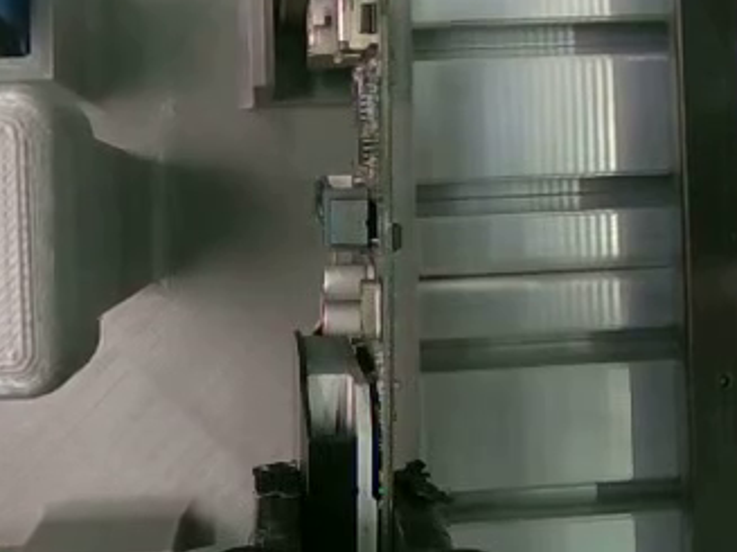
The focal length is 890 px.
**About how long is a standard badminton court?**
A standard badminton court is about 13.4 meters long.

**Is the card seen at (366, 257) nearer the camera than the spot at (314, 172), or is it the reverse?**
the card seen at (366, 257)

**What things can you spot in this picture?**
I can see an edge-on circuit board with small components, a dark gripper holding it, a ridged metallic surface and a pale gray molded surface.

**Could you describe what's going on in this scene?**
A thin circuit board is seen edge-on, running down the middle of the view, with dark gripper tips on either side of it at the bottom. To its right is a shiny metallic surface with horizontal ridges, and to its left is a smooth gray surface with a raised, rounded shape.

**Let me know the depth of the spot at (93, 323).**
9.2 cm

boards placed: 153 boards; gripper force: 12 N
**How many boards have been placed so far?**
153 boards

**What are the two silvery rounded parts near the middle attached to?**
The circuit board

